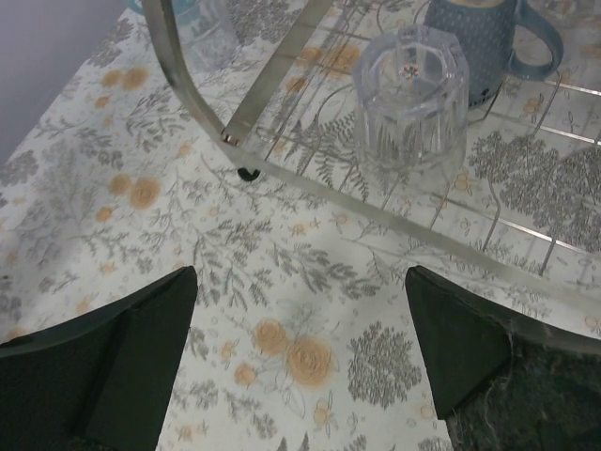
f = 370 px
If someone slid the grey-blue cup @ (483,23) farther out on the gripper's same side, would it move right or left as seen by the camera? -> Right.
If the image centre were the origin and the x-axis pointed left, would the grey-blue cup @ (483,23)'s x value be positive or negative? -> Negative.
